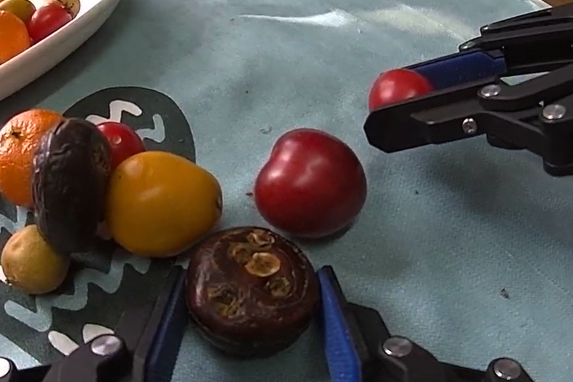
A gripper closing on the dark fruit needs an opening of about 41 millimeters.
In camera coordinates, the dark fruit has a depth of 106 millimeters.
